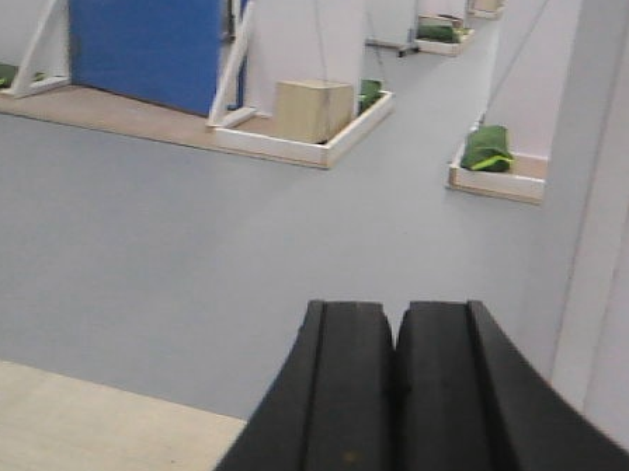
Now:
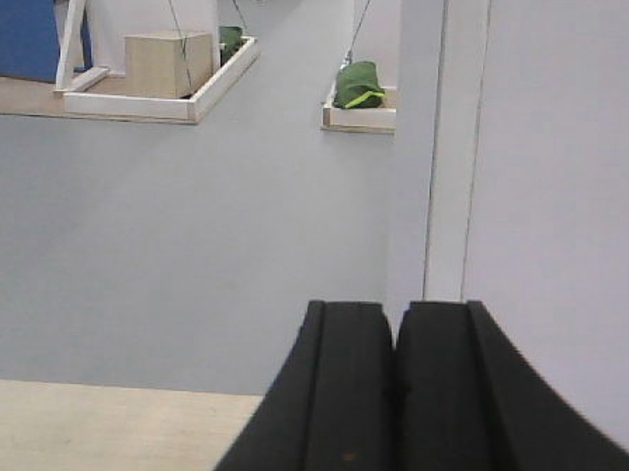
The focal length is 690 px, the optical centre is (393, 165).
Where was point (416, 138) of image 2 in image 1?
[558, 223]
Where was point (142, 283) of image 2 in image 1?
[259, 317]
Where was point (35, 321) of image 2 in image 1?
[160, 339]
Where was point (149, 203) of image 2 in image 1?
[276, 241]
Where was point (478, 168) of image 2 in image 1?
[619, 262]
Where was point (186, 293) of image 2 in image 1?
hidden
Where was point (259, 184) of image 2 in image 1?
[379, 235]
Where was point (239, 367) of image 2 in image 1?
hidden
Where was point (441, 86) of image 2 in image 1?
[590, 174]
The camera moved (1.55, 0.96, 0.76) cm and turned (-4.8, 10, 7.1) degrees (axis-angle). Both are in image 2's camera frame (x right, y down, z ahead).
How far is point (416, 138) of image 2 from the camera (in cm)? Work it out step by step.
Same point in image 1: (558, 223)
Lens distortion: small
Without the rotation = (558, 223) rotated by (4.8, -10, -7.1) degrees = (437, 151)
Disparity in x = 437 - 416 = 21 px
Pixels from centre = 437 - 393 = 44 px
Depth = (focal length * move right - pixels from centre * move ahead) / disparity = (690 * 1.55 - 44 * 0.76) / 21 = (1069.5 - 33.44) / 21 = 1036.06 / 21 = 49.3 cm
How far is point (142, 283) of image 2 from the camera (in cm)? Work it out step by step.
Same point in image 1: (259, 317)
Lens distortion: small
Without the rotation = (259, 317) rotated by (4.8, -10, -7.1) degrees = (149, 287)
Disparity in x = 149 - 142 = 7 px, too small to triangulate
Depth: about 177.4 cm
